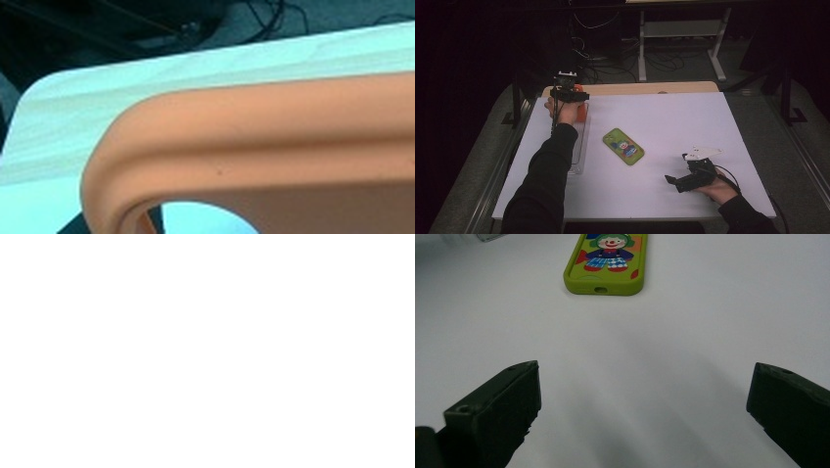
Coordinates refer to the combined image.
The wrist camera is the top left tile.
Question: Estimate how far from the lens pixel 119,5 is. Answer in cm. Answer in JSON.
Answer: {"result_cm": 122.9}

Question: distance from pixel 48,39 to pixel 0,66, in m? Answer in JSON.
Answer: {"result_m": 0.117}

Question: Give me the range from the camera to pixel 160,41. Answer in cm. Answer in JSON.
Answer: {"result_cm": 129.8}

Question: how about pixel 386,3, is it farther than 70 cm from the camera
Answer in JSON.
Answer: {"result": true}

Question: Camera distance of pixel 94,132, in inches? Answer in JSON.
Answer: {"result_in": 12.0}

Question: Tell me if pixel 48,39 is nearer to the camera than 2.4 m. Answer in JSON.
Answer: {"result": true}

